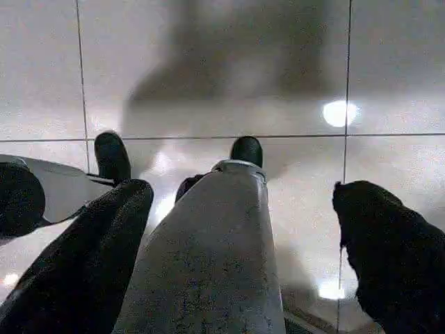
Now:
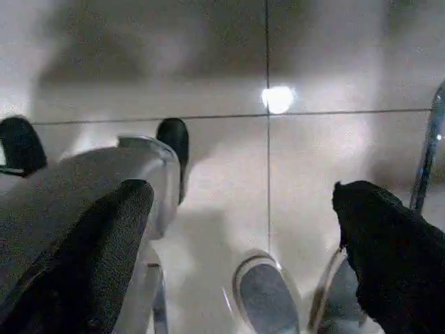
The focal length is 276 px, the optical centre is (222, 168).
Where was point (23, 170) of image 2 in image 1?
[113, 180]
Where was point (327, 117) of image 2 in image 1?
[412, 139]
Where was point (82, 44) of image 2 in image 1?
[169, 67]
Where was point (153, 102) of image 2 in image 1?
[230, 121]
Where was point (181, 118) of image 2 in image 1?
[255, 137]
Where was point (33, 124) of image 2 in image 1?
[123, 139]
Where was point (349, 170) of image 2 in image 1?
[436, 197]
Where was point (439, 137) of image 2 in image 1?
out of view
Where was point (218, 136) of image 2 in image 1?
[292, 156]
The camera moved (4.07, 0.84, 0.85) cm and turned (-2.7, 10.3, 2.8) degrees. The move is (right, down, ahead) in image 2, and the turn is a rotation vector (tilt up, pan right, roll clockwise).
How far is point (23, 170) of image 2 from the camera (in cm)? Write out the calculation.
Same point in image 1: (113, 180)
Lens distortion: small
Without the rotation = (113, 180) rotated by (2.7, -10.3, -2.8) degrees = (51, 175)
Disparity in x = 51 − 23 = 28 px
Pixels from centre = 51 − 222 = -171 px
Depth = (focal length × move right − pixels from centre × move ahead) / disparity = (276 × 4.07 − (-171) × 0.85) / 28 = (1123.32 − (-145.35)) / 28 = 1268.67 / 28 = 45.3 cm
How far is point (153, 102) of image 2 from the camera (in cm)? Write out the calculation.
Same point in image 1: (230, 121)
Lens distortion: small
Without the rotation = (230, 121) rotated by (2.7, -10.3, -2.8) degrees = (177, 108)
Disparity in x = 177 − 153 = 24 px
Pixels from centre = 177 − 222 = -45 px
Depth = (focal length × move right − pixels from centre × move ahead) / disparity = (276 × 4.07 − (-45) × 0.85) / 24 = (1123.32 − (-38.25)) / 24 = 1161.57 / 24 = 48.4 cm
